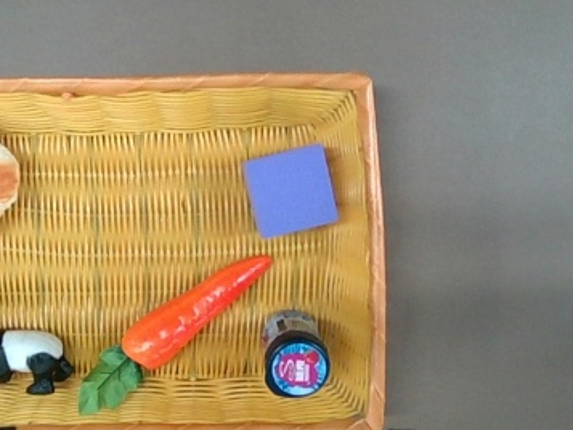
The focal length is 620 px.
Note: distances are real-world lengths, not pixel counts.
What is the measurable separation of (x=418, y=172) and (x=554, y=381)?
229 mm

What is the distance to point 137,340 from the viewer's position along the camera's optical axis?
1.637ft

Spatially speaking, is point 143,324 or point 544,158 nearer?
point 143,324

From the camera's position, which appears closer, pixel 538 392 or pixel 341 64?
pixel 341 64

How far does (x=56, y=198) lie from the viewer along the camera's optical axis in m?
0.52

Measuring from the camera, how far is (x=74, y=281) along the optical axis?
1.726ft

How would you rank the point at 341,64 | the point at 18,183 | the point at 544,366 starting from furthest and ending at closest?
the point at 544,366 → the point at 341,64 → the point at 18,183

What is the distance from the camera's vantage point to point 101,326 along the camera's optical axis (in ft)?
1.74

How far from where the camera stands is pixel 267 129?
529mm

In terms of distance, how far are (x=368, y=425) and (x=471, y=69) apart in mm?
310

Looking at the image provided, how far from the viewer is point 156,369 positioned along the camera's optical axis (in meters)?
0.54

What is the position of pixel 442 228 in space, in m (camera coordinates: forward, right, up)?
(0.555, 0.135, -0.012)

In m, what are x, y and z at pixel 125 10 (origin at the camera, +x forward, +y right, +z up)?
(0.517, -0.135, 0.172)

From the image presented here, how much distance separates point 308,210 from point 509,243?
20.1cm

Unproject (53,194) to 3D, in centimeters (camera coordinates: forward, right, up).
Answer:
(51.9, -19.9, 1.7)

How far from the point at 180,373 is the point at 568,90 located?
16.39 inches

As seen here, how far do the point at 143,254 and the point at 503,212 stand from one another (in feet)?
1.03

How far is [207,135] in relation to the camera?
0.53 meters

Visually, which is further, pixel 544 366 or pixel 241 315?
pixel 544 366

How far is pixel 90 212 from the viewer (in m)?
0.52

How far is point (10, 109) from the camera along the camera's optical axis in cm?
47.8

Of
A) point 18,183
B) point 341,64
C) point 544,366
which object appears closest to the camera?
point 18,183

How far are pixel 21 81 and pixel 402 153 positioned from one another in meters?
0.32
